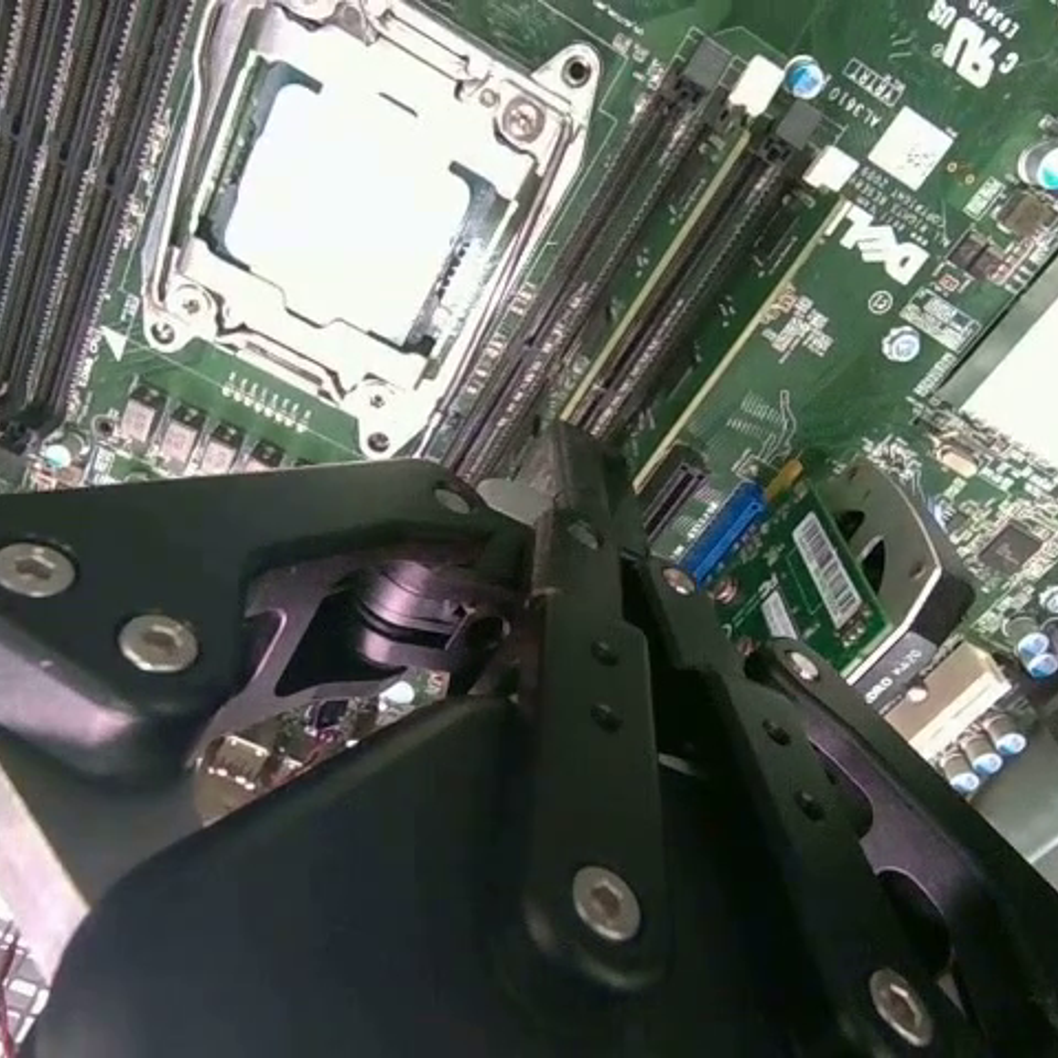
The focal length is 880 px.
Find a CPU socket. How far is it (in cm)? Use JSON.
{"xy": [371, 175], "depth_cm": 17.7}
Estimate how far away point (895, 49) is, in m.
0.17
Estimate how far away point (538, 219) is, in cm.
18.5
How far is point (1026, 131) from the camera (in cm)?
17.4
